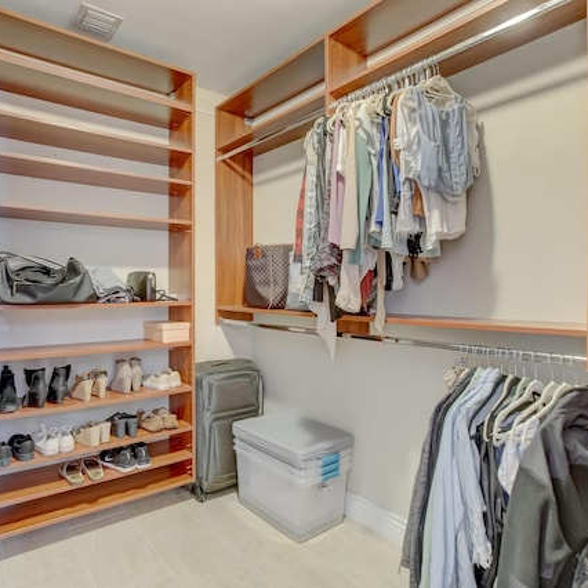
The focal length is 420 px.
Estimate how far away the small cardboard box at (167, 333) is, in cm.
233.1
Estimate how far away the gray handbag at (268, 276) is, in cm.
234.8
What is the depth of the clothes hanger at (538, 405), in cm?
124.7
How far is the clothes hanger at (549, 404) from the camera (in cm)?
124.0
